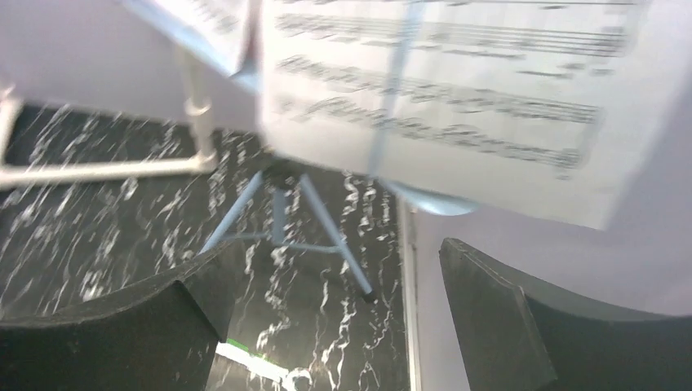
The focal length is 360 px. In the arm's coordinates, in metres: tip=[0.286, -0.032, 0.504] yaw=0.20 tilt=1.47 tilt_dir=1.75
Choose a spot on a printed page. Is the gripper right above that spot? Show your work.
Printed page: at (543, 81)
Spot straight below the gripper: (286, 386)
Offset right in the picture ≈ 0.068 m
Offset up in the picture ≈ 0.044 m
Picture right, in the arm's axes = (cos(yaw), sin(yaw)) = (cos(0.20), sin(0.20)) = (0.980, 0.199)
Picture up, in the arm's axes = (-sin(yaw), cos(yaw)) = (-0.199, 0.980)
Move = offset right × picture right + offset up × picture up = 0.068 × (0.980, 0.199) + 0.044 × (-0.199, 0.980) = (0.058, 0.057) m
New position = tip + move = (0.286, -0.032) + (0.058, 0.057) = (0.344, 0.025) m
Distance to move = √(0.058² + 0.057²) = 0.081 m
Lined up (within 0.02 m)? 0.081 ≥ 0.02, so no
